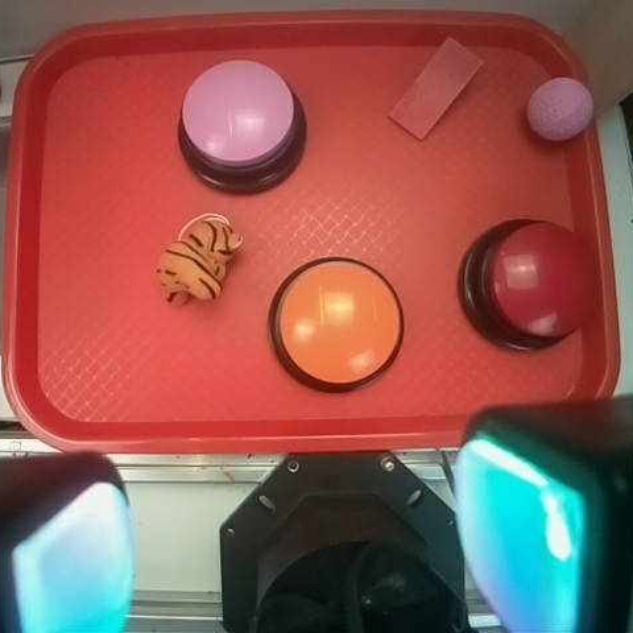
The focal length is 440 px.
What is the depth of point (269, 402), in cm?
29.8
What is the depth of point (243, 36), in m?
0.304
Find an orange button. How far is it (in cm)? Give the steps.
Pixel: (335, 321)
Edges: (271, 325), (402, 325)
Apparent span = 402 - 271 = 131 px
Physical span ≈ 8.3 cm
Distance from the camera = focal length * physical span / apparent span = 440 * 8.3 / 131 = 27.9 cm
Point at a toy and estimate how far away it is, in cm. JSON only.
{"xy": [198, 259], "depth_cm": 27.0}
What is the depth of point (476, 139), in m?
0.309
